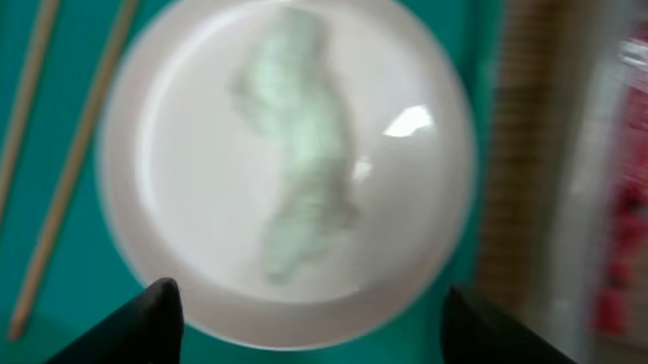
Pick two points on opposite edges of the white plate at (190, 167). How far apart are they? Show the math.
Actual size ≈ 18.8 cm
Edges: (100, 156), (474, 156)
Size in the image = 474 - 100 = 374 px
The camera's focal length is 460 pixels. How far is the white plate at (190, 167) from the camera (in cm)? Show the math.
Depth = focal length × actual size / size in the image = 460 × 18.8 / 374 = 23.1 cm
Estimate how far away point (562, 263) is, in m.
0.189
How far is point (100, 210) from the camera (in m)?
0.262
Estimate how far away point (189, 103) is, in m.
0.244
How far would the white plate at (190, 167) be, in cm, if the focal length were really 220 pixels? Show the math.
Depth = focal length × actual size / size in the image = 220 × 18.8 / 374 = 11.1 cm
